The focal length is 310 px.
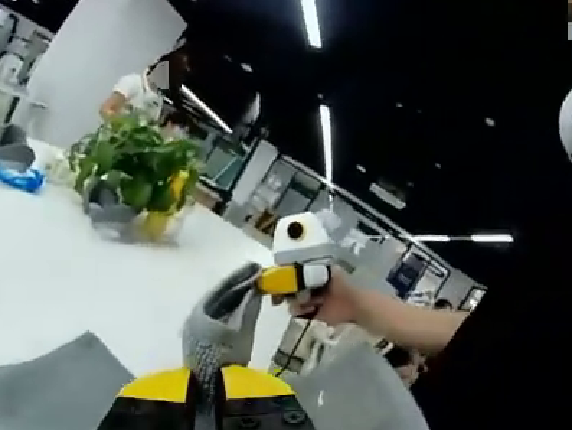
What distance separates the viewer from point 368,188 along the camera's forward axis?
231.01 inches

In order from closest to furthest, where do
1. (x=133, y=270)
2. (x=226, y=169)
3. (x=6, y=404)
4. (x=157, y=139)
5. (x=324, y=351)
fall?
(x=6, y=404) < (x=133, y=270) < (x=157, y=139) < (x=324, y=351) < (x=226, y=169)

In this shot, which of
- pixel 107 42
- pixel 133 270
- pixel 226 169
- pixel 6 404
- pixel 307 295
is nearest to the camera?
pixel 6 404

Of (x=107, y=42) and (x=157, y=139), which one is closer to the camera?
(x=157, y=139)

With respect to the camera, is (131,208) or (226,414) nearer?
(226,414)

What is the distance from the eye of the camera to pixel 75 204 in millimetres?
649

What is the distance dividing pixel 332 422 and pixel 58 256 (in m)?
0.492

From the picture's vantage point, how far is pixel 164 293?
550 millimetres

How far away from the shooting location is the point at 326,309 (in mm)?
405

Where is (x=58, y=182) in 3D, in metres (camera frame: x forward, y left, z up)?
(0.663, 0.615, 0.098)

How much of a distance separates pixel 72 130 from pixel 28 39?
3430 mm

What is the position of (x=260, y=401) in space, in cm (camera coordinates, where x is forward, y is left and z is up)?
(7.4, 0.5, -5.2)

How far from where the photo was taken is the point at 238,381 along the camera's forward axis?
8.6 centimetres

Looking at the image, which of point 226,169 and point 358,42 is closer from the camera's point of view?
point 226,169

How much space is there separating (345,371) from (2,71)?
3914mm

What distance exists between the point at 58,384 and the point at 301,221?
0.341m

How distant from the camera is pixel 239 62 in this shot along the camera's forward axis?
13.742 feet

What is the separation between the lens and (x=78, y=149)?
67.6 centimetres

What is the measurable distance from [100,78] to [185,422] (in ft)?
11.803

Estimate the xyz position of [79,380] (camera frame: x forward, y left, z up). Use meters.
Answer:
(0.227, 0.203, -0.174)

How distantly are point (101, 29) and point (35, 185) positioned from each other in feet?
10.005

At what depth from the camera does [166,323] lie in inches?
17.78

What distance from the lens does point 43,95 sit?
240.0 cm
